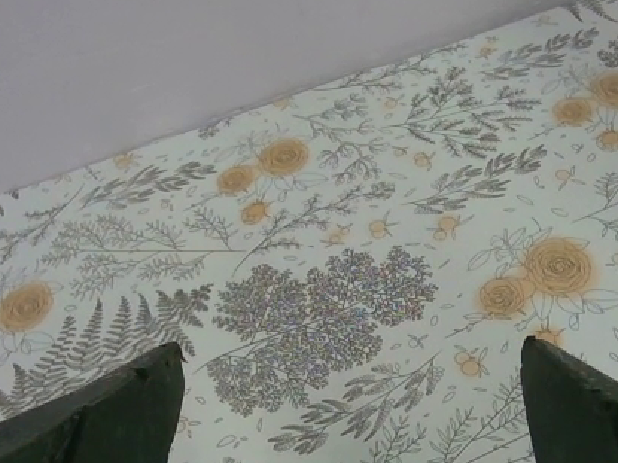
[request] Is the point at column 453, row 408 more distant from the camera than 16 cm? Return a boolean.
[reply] true
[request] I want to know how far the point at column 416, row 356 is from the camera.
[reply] 33.9 cm
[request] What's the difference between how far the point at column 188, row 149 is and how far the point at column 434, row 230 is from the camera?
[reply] 9.9 cm
